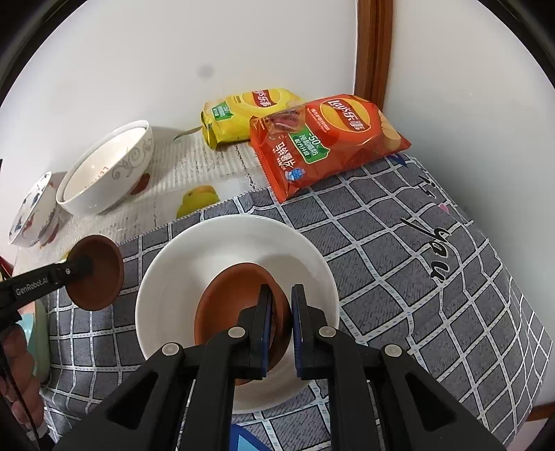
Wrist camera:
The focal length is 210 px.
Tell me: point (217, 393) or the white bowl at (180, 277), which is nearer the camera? point (217, 393)
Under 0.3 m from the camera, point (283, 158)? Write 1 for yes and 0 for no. 1
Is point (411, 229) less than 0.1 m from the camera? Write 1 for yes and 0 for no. 0
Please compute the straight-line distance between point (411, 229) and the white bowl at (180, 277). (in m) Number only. 0.211
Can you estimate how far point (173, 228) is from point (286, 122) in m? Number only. 0.167
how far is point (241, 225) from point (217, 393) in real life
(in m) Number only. 0.110
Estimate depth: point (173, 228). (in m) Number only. 0.210
